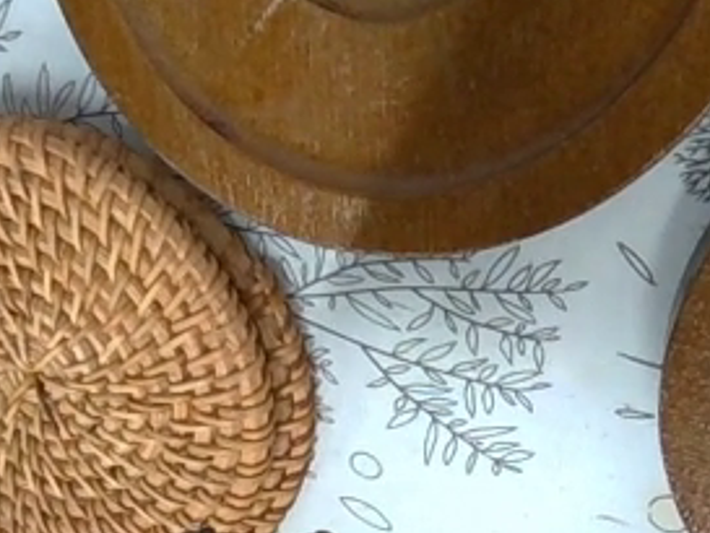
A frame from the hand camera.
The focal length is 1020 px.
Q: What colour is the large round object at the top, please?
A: Brown
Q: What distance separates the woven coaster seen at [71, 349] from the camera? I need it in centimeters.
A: about 18.9 centimeters
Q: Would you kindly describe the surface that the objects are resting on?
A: A white surface with leafy line drawings
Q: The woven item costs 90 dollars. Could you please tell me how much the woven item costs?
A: The woven item costs 90 dollars.
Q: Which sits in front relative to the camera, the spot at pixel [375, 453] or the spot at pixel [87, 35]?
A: the spot at pixel [87, 35]
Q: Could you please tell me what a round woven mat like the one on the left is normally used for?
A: Protecting a table from hot dishes
